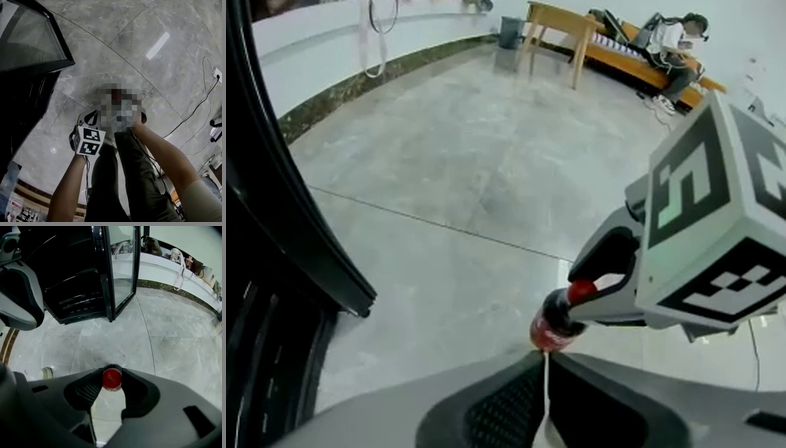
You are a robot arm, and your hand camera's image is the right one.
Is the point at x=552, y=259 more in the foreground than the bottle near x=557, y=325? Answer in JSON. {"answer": false}
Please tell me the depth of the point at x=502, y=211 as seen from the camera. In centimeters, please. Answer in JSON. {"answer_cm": 54}
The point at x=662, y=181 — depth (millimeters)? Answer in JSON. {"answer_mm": 97}
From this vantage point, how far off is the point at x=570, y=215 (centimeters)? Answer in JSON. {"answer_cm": 57}
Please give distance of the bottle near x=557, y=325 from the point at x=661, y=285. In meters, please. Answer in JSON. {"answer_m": 0.18}
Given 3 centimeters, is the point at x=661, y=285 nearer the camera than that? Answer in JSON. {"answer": false}
